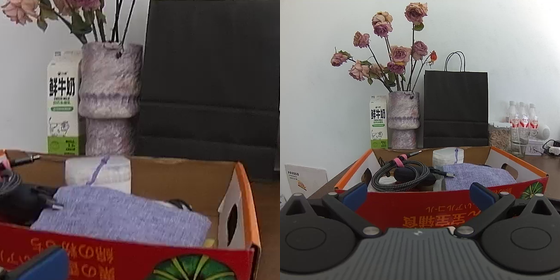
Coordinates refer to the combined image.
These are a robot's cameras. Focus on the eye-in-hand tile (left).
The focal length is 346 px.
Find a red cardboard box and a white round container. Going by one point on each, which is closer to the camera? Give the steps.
Red cardboard box: pixel (107, 278), depth ≈ 21.6 cm
White round container: pixel (98, 174), depth ≈ 33.5 cm
Comparison: 21.6 < 33.5
Closer to the camera: red cardboard box
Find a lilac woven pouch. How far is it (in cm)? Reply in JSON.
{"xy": [121, 216], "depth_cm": 26.8}
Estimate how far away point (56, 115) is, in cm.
70.4
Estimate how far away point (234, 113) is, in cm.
59.7
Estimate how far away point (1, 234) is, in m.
0.216
